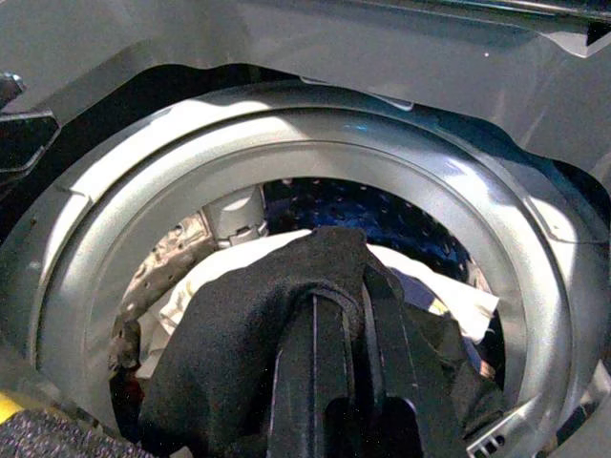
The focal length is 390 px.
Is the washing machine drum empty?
No, there is laundry in it.
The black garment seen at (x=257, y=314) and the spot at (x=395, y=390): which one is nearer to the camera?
the spot at (x=395, y=390)
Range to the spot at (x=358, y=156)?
about 383 millimeters
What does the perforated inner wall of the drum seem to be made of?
Metal, probably stainless steel.
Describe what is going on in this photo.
A black gripper reaches down into the round opening of a top-loading washing machine and seems to be holding a piece of black cloth. Other laundry, including white fabric, lies in the drum below. Part of a dark, speckled item with something yellow beside it shows in the lower left corner.
